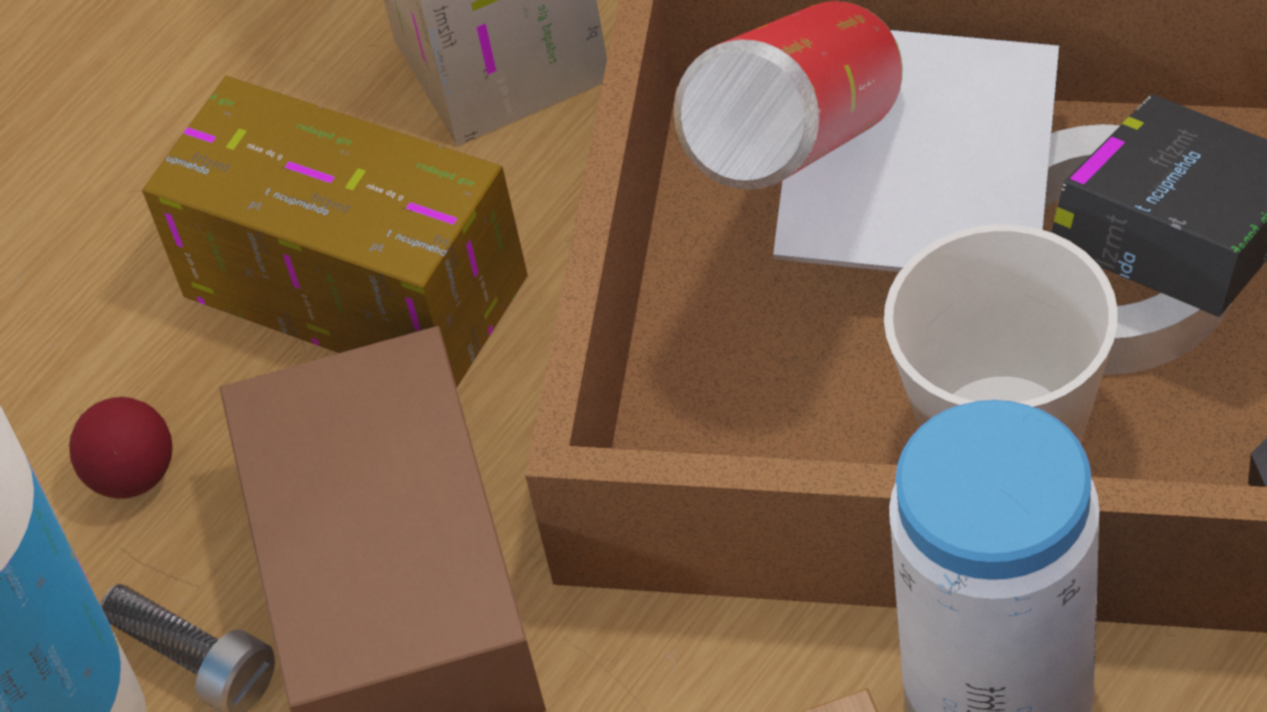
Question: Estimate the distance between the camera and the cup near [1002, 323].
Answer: 112.3 cm

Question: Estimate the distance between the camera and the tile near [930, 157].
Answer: 116.0 cm

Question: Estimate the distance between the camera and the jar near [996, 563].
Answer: 93.5 cm

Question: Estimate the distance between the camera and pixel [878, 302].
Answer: 117.6 cm

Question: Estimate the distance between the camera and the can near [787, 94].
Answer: 103.1 cm

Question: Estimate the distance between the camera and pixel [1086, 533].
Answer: 95.5 cm

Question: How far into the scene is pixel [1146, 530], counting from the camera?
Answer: 102.9 cm

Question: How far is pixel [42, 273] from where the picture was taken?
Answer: 123.7 cm

